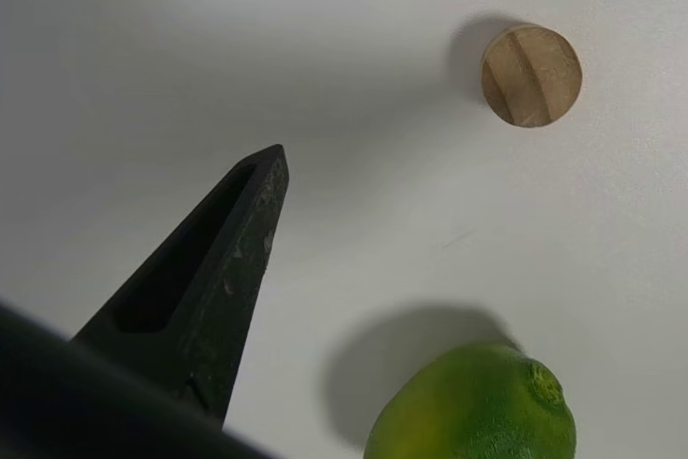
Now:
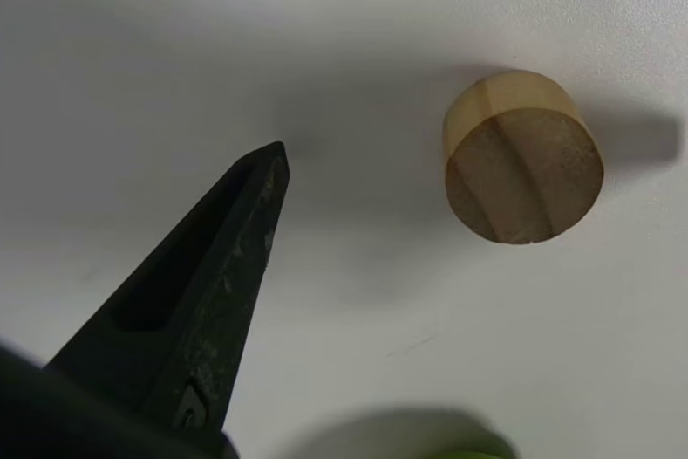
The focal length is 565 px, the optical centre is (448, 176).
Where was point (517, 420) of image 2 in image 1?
[526, 324]
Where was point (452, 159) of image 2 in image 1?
[486, 61]
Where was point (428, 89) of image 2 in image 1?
[472, 34]
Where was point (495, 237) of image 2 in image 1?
[512, 120]
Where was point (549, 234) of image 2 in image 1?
[548, 120]
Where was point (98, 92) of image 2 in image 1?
[266, 25]
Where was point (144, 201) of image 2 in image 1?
[278, 105]
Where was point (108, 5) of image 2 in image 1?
out of view
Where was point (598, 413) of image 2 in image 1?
[592, 323]
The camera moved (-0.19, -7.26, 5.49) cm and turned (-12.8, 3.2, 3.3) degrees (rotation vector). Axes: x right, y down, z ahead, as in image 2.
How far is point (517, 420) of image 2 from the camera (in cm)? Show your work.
Match in image 1: (526, 324)
Lens distortion: small
Corrected for the turn = (526, 324) rotated by (12.8, -3.2, -3.3) degrees = (497, 190)
Parallax in y = 190 − 420 = -230 px
Pixels from centre = 190 − 176 = 14 px
Depth = (focal length × move down − pixels from centre × move ahead) / parallax = (565 × (-7.26) − 14 × 5.49) / (-230) = (-4101.9 − 76.86) / (-230) = -4178.76 / (-230) = 18.2 cm
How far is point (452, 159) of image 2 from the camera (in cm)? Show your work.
Match in image 1: (486, 61)
Lens distortion: small
Corrected for the turn = (486, 61) rotated by (12.8, -3.2, -3.3) degrees = (445, -80)
Parallax in y = -80 − 159 = -239 px
Pixels from centre = -80 − 176 = -256 px
Depth = (focal length × move down − pixels from centre × move ahead) / parallax = (565 × (-7.26) − (-256) × 5.49) / (-239) = (-4101.9 − (-1405.44)) / (-239) = -2696.46 / (-239) = 11.3 cm
